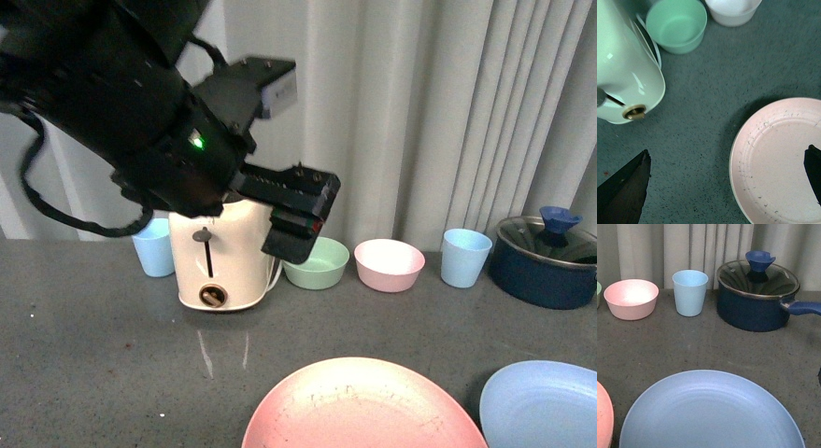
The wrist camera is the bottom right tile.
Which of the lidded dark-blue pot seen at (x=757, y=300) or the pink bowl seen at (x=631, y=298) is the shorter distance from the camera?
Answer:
the lidded dark-blue pot
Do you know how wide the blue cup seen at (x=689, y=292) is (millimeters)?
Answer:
66 mm
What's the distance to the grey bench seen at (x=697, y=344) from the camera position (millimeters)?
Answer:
541 mm
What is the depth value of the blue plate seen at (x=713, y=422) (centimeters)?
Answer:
38.6 cm
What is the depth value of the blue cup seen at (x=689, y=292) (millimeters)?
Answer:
585 mm
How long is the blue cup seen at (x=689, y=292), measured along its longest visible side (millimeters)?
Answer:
104 mm
